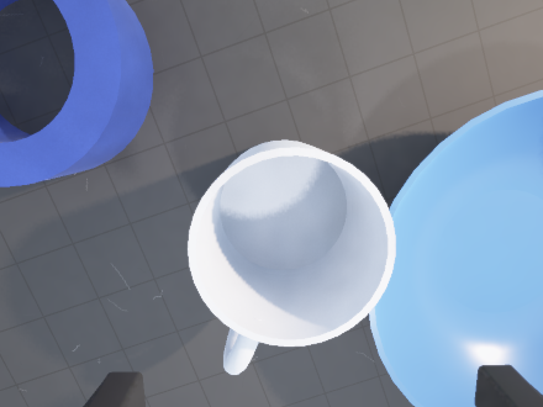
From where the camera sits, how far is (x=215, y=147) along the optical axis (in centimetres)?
22.0

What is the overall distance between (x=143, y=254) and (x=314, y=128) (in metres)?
0.127

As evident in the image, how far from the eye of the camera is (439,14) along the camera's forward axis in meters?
0.207

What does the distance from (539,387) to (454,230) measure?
10.4cm

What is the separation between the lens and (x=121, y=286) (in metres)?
0.236

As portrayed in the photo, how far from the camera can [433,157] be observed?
0.561 ft

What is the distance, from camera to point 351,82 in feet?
0.700

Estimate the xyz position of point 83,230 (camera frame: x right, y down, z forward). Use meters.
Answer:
(-0.113, 0.016, 0.228)

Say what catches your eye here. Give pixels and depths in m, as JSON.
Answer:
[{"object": "mug", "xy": [289, 248], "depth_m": 0.228}, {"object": "bowl", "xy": [536, 258], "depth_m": 0.232}]

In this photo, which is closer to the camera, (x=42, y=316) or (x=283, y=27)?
(x=283, y=27)

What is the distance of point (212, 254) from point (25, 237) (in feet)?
0.425

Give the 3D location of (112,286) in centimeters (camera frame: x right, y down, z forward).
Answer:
(-9.8, 5.2, 23.6)

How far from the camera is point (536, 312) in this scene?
238 millimetres

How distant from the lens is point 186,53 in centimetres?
20.9

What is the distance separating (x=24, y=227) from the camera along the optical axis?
0.227 m

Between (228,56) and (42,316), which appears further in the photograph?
(42,316)

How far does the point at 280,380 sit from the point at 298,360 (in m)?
0.018
